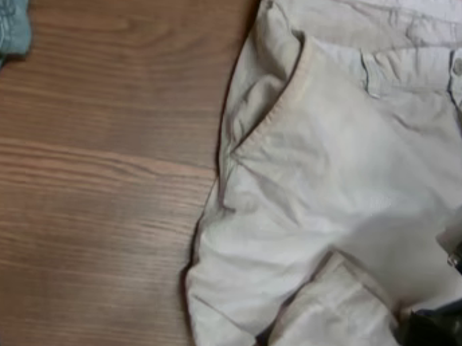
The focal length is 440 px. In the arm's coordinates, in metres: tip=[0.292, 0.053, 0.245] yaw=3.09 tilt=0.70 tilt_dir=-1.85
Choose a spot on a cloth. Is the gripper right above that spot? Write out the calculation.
Cloth: at (407, 107)
Spot straight below the gripper: (137, 286)
Error right in the picture ~ 0.242 m
Error up in the picture ~ 0.161 m
Picture right, in the arm's axes = (cos(yaw), sin(yaw)) = (cos(3.09), sin(3.09)) = (-0.999, 0.052)
Picture up, in the arm's axes = (-sin(yaw), cos(yaw)) = (-0.052, -0.999)
Move = error right * picture right + error up * picture up = 0.242 * (-0.999, 0.052) + 0.161 * (-0.052, -0.999) = (-0.250, -0.148) m
Target = tip + move = (0.292, 0.053) + (-0.250, -0.148) = (0.042, -0.095) m
Distance to move = sqrt((-0.250)**2 + (-0.148)**2) = 0.291 m
Lined up (within 0.02 m)? 0.291 >= 0.02, so no
